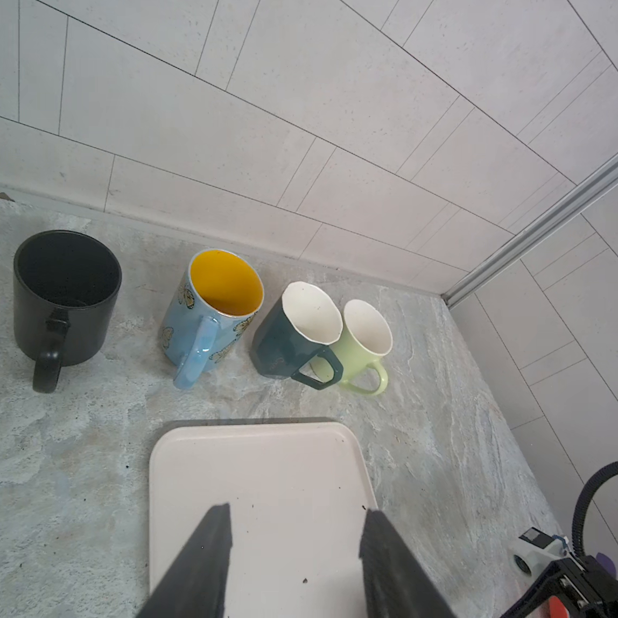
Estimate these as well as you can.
Prompt: If this photo were flipped vertically, which side would the blue mug located at x=206, y=341 be on, right or left?
Response: left

Prompt: To move the view from the blue mug located at x=206, y=341 over to the black mug located at x=67, y=269, should the camera pan right or left?
Response: left

Prompt: Pulling the black mug located at x=67, y=269 to centre it in the picture: is the leading edge its right or left side?
Response: right

